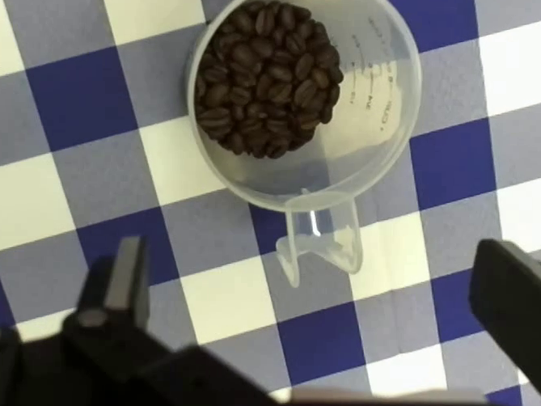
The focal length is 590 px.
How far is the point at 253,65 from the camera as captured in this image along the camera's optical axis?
0.835ft

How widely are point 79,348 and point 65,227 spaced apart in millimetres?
199

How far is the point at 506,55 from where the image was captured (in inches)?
12.65

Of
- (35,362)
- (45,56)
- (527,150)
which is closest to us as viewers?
(35,362)

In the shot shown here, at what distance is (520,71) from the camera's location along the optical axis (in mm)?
326

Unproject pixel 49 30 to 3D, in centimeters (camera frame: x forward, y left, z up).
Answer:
(26.3, 10.2, 8.0)

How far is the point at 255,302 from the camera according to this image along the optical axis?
327mm

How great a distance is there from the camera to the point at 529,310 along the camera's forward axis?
0.476 ft

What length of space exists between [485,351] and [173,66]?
0.247m

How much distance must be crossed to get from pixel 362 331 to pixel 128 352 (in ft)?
0.854

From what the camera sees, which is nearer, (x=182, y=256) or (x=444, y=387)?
(x=182, y=256)

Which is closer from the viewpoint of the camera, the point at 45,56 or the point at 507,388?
the point at 45,56

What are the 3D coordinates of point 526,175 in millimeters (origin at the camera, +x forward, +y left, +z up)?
(344, -137, 15)

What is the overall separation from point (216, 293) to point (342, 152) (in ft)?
0.337

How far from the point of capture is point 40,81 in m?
0.268

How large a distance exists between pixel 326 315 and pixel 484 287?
0.182m

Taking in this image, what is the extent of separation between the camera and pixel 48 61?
267mm

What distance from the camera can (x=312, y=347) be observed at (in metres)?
0.344

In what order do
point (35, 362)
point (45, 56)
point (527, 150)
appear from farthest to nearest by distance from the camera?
point (527, 150) → point (45, 56) → point (35, 362)

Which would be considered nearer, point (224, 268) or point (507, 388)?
point (224, 268)

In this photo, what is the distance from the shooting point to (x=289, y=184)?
11.15 inches

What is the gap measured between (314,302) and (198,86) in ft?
0.475

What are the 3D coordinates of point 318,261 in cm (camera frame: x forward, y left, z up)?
(32.9, -2.5, -3.2)
